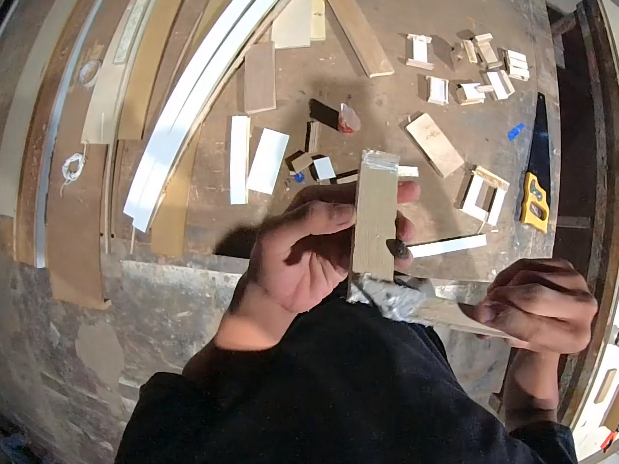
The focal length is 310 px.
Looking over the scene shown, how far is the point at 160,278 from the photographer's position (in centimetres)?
132.1

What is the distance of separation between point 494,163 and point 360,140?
1.118ft

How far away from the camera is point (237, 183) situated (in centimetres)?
64.3

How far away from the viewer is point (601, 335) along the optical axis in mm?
708

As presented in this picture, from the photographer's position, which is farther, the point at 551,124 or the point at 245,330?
the point at 551,124

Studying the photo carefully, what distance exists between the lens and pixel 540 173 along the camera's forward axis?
631mm

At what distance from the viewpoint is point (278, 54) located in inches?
25.11

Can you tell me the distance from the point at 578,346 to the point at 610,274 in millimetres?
1062

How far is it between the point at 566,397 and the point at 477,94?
1.282 metres

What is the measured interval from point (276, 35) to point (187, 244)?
0.526 m

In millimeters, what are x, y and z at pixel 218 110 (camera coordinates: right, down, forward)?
(-214, -271, 644)

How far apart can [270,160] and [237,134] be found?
98 millimetres

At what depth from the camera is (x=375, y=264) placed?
0.602 feet

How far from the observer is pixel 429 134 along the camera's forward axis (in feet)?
2.081

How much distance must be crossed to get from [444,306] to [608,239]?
118.1cm

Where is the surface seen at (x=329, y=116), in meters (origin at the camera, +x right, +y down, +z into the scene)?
(0.039, -0.255, 0.650)

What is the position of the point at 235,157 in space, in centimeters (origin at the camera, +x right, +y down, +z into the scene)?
(-16.2, -15.8, 64.2)

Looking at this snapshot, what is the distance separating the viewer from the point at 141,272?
4.287 feet

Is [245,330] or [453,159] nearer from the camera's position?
[245,330]

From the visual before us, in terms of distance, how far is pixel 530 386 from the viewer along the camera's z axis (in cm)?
26.5
